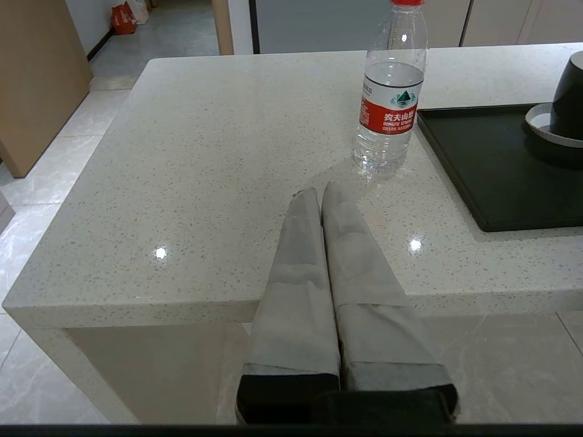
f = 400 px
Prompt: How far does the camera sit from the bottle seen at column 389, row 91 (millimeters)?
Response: Looks like 413 millimeters.

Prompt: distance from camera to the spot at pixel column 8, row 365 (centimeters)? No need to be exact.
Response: Approximately 127 centimeters.

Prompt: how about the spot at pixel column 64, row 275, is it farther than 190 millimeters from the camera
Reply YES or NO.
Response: YES

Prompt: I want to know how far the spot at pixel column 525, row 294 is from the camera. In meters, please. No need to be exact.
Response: I'd estimate 0.36 meters.

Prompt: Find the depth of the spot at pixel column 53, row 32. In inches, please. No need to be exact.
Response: Somewhere near 98 inches.

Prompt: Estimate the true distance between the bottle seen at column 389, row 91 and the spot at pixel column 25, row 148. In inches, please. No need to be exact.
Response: That's roughly 94 inches.

